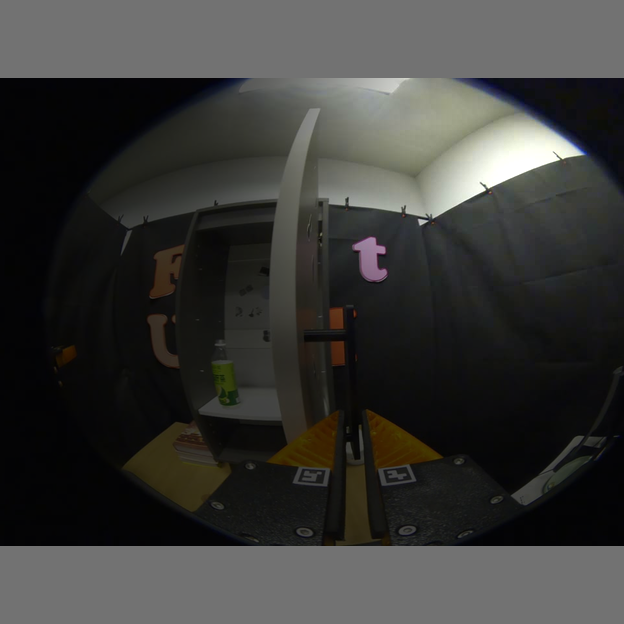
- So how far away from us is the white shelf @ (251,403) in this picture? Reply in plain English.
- Roughly 56.1 cm.
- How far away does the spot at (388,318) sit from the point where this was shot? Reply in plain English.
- About 101.4 cm.
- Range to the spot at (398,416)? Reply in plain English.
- Looks like 92.2 cm.
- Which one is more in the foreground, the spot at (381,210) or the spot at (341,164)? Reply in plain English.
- The spot at (381,210) is nearer.
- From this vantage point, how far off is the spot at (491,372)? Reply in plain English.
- About 59.2 cm from the camera.
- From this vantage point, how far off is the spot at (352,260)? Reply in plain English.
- Roughly 103.7 cm from the viewpoint.
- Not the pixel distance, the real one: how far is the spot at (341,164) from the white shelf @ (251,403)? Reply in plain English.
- It comes to 254.5 cm.
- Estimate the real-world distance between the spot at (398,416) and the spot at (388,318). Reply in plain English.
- About 61.9 cm.
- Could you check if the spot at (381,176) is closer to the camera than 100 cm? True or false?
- false
